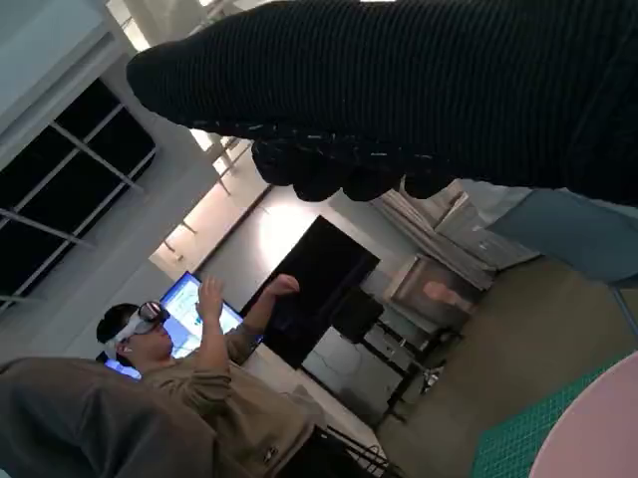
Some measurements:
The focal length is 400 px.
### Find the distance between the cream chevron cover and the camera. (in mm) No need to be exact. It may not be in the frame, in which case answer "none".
none

